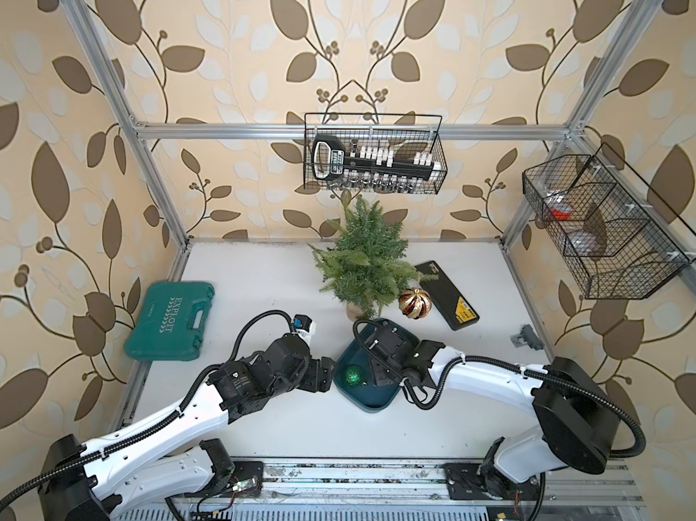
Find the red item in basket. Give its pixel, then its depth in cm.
(557, 215), 83.2 cm
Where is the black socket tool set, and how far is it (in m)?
(334, 159), 0.860 m
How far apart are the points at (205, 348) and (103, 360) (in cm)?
24.6
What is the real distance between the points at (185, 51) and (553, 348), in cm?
128.3
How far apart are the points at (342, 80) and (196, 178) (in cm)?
53.4
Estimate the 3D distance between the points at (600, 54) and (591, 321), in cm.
65.3
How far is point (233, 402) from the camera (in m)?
0.509
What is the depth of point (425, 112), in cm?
91.3
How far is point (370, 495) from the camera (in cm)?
74.4
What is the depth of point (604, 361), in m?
0.847
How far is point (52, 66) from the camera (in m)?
0.692
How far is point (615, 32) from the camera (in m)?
0.772
